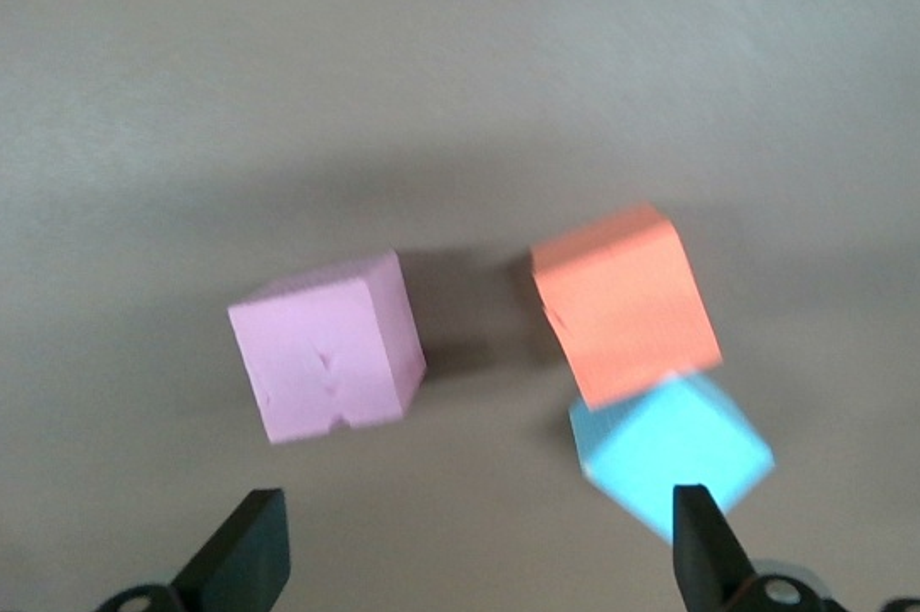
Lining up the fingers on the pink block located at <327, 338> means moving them 69mm to the left and 13mm up.
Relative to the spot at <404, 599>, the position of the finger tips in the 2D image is higher.
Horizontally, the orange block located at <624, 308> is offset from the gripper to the right.
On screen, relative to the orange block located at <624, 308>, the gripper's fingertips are lower.
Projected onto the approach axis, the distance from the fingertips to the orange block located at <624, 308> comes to 103mm.
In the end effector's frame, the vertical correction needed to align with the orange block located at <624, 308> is 27mm up.
